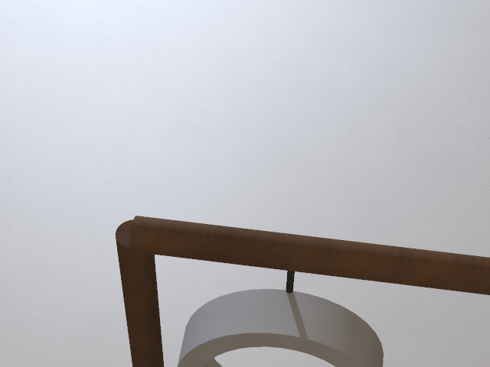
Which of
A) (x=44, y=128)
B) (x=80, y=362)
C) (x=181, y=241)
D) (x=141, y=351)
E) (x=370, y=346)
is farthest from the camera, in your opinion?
(x=44, y=128)

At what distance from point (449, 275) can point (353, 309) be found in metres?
0.568

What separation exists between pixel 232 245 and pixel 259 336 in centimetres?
4.5

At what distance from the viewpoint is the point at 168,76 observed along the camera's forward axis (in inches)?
47.18

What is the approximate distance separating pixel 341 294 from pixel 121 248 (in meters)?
0.582

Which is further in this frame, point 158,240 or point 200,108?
point 200,108

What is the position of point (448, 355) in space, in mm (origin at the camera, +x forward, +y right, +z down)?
(931, 196, 166)

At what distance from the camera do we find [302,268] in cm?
41.2

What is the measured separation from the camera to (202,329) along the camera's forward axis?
1.453ft

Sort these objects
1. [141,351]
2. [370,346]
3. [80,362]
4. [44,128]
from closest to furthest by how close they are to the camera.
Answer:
1. [370,346]
2. [141,351]
3. [80,362]
4. [44,128]

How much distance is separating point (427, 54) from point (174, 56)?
323 millimetres

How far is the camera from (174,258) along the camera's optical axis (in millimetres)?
1005

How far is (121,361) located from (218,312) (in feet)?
1.648

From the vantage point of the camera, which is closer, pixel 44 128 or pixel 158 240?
pixel 158 240

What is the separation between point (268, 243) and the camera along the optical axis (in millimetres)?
412

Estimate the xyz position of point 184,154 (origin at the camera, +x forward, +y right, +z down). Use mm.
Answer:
(1108, -69, -33)

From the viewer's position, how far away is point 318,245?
411mm

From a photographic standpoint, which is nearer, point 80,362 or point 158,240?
point 158,240

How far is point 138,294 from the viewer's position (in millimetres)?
444

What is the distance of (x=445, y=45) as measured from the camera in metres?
1.248

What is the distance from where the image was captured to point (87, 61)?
47.86 inches

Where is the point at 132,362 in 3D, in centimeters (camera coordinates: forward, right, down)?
(49.3, -5.7, 9.1)

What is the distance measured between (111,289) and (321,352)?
576 millimetres
